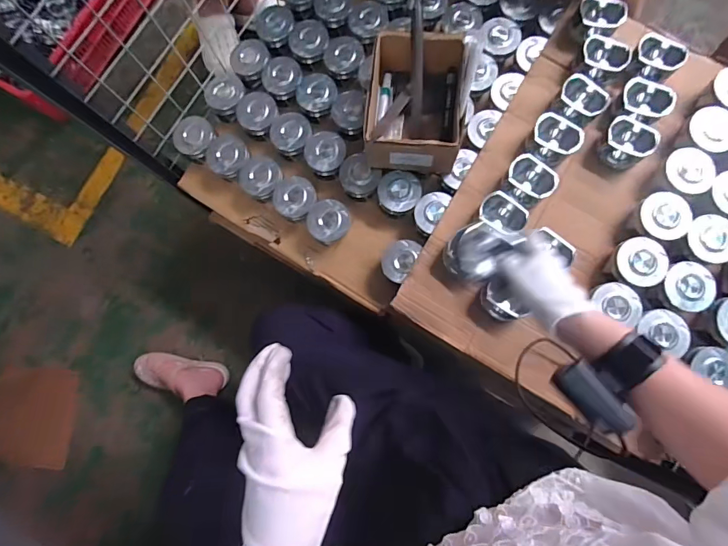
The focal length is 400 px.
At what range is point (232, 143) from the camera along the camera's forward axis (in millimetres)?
720

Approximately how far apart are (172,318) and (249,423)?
907 mm

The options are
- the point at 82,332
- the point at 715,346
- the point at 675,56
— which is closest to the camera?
the point at 715,346

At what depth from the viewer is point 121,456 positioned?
3.365ft

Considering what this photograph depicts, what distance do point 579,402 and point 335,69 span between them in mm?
663

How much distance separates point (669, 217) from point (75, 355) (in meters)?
1.37

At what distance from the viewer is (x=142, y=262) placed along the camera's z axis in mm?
1133

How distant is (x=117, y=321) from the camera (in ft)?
3.64

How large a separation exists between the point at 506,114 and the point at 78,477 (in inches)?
50.31

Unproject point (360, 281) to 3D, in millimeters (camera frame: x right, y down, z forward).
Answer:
(-7, 16, 732)

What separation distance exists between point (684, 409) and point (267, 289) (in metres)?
0.91

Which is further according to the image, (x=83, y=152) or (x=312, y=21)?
(x=83, y=152)

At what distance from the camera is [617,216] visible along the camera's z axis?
2.217ft

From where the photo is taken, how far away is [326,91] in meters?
0.73

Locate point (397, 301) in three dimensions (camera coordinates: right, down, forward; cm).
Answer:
(5.4, 4.7, 65.7)

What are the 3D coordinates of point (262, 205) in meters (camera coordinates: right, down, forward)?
(-0.192, -0.126, 0.752)

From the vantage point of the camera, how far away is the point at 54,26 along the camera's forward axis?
1100 mm

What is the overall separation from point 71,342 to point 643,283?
1.32 meters

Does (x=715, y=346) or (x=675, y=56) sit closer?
(x=715, y=346)

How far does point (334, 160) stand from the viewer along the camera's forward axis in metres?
0.71

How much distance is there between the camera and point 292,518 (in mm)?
286

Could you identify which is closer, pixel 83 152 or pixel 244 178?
pixel 244 178

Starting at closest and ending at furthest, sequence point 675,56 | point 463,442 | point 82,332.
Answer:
point 463,442, point 675,56, point 82,332
